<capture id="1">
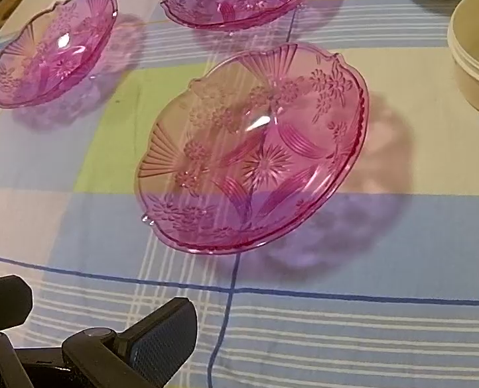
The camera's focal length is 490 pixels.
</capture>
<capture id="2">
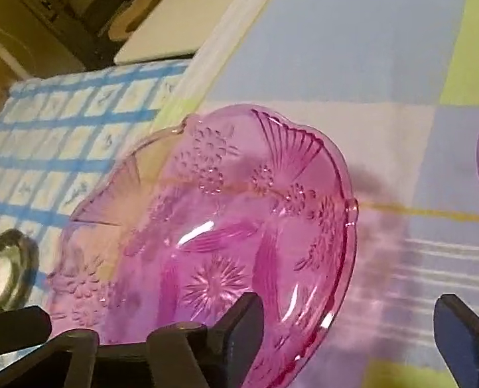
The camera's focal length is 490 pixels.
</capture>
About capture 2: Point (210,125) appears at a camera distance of 28.8 centimetres.
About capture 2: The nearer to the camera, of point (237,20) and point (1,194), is point (237,20).
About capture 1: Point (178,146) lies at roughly 40.2 centimetres from the camera.
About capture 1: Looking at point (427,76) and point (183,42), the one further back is point (183,42).
